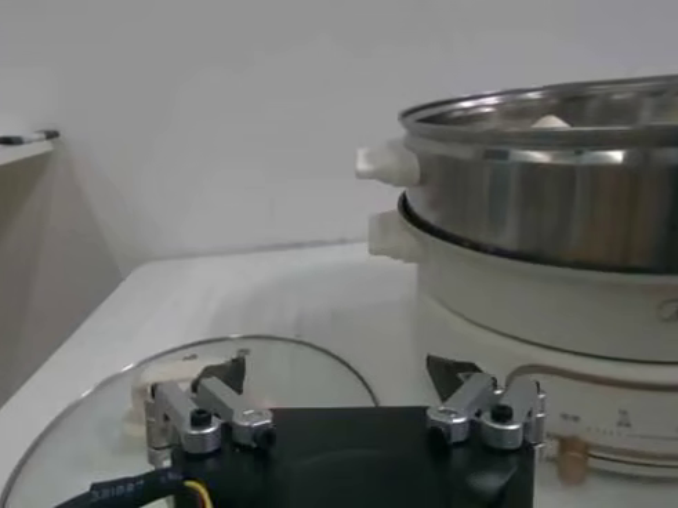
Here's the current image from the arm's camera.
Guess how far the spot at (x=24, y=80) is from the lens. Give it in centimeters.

62.6 centimeters

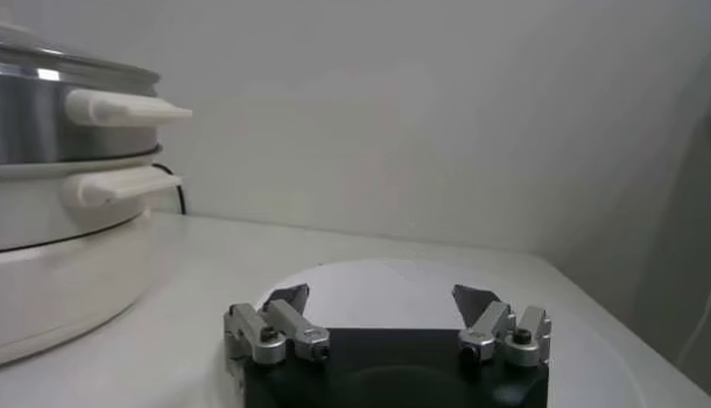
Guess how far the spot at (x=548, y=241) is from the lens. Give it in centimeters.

65.2 centimeters

